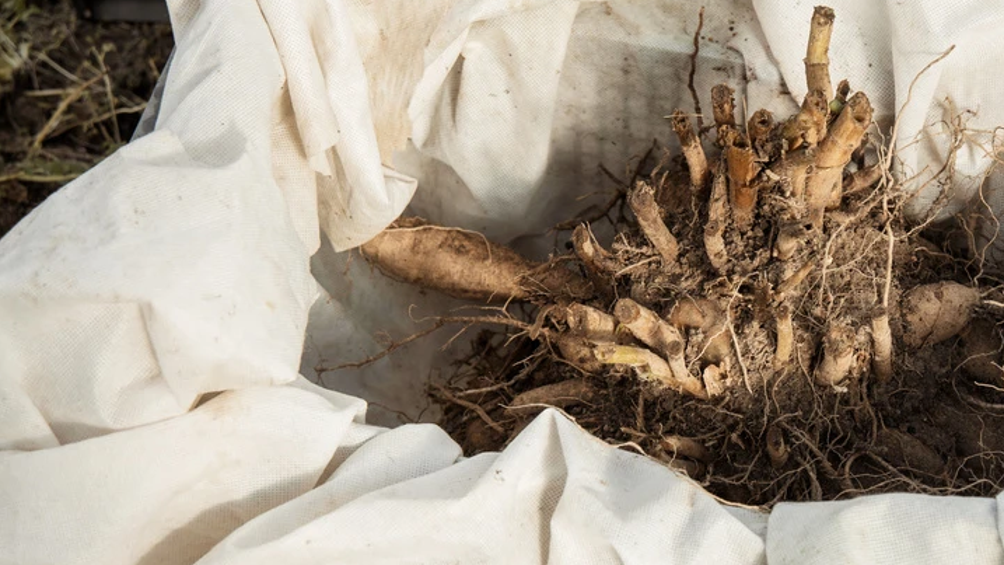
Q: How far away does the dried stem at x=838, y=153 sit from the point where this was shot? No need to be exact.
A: ~85 cm
